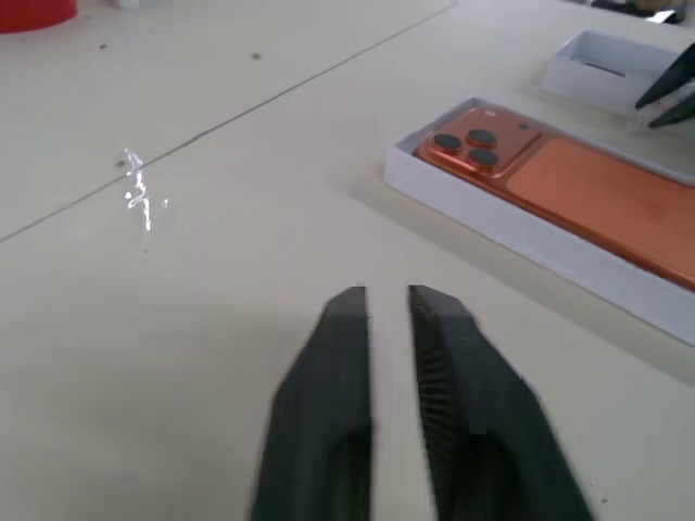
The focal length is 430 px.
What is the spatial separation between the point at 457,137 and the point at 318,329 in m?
0.164

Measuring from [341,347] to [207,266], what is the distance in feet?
0.368

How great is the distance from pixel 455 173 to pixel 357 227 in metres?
0.052

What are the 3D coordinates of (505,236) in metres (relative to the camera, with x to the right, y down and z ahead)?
(0.072, -0.012, 0.194)

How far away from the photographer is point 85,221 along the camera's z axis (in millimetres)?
183

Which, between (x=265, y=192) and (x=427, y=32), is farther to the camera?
(x=427, y=32)

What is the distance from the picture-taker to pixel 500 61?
0.371m

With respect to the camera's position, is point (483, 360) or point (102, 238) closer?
point (483, 360)

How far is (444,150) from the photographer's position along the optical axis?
205 mm

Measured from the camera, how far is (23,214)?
0.599 ft

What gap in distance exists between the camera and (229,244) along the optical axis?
0.589 ft

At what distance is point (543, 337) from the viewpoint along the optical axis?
6.31 inches

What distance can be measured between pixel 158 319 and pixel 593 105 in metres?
0.331

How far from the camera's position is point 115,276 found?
0.163 metres

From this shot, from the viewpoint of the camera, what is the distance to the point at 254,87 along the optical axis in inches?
11.37

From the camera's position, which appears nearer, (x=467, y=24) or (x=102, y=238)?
(x=102, y=238)

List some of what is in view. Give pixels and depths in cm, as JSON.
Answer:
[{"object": "white box", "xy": [521, 232], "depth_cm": 18.8}]

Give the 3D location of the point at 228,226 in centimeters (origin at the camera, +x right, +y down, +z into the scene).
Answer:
(-5.2, -1.6, 18.8)
